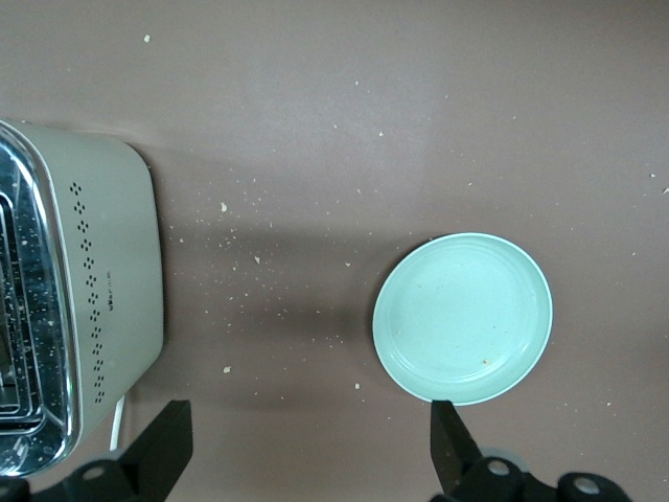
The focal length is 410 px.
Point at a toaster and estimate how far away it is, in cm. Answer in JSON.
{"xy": [82, 272], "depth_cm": 27.9}
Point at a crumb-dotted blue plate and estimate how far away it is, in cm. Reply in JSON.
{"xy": [463, 311], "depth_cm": 46.0}
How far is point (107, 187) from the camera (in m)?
0.318
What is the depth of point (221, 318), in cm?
45.2
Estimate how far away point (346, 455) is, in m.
0.496
